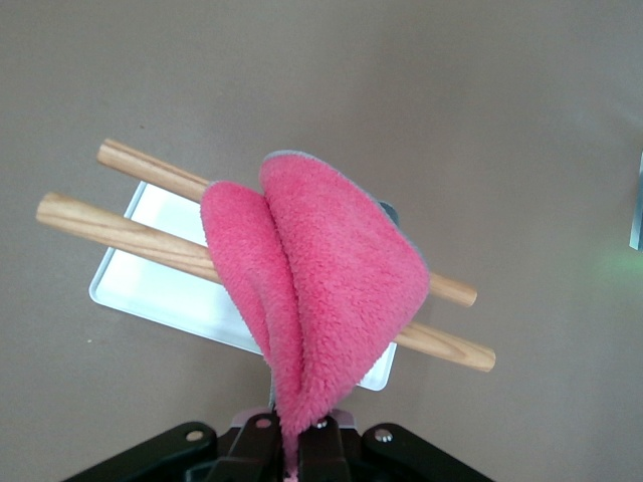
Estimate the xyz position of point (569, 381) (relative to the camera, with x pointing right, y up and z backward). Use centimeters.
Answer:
(24.2, -13.5, -38.2)

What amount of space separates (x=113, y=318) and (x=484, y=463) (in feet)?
1.083

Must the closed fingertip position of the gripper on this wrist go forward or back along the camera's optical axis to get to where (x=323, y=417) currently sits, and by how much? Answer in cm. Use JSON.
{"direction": "back", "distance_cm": 4.8}

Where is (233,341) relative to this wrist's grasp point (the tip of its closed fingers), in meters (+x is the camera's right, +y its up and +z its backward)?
(-0.058, -0.010, -0.127)

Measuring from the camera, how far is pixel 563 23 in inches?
18.98

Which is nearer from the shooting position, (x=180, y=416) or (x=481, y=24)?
(x=180, y=416)

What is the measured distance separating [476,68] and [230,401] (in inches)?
16.32

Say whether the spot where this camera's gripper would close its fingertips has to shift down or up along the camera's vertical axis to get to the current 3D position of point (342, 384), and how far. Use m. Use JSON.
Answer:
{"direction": "up", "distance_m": 0.019}

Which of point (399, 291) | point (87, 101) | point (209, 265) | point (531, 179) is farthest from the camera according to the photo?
point (531, 179)

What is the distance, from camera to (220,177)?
0.320 m

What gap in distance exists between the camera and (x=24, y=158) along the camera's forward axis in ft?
0.925

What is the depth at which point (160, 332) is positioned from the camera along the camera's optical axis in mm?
285

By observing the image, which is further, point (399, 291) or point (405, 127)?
point (405, 127)

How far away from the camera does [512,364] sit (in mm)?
367

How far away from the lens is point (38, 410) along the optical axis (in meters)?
0.255

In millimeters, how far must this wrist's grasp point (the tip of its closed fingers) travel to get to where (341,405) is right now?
163

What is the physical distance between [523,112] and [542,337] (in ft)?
0.806

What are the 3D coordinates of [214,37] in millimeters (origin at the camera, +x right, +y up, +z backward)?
(-98, 184, -342)

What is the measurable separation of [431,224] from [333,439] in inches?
11.41

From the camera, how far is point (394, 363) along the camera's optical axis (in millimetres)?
332

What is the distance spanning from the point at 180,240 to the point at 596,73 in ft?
1.806

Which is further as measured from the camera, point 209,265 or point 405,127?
point 405,127

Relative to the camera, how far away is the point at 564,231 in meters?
0.418

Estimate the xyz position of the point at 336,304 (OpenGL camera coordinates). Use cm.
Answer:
(0.4, -2.0, -13.4)

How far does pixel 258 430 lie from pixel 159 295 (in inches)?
7.81

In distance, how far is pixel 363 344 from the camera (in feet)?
0.422

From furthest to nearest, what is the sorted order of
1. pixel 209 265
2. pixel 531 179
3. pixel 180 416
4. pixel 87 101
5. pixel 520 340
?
pixel 531 179 > pixel 520 340 > pixel 87 101 > pixel 180 416 > pixel 209 265
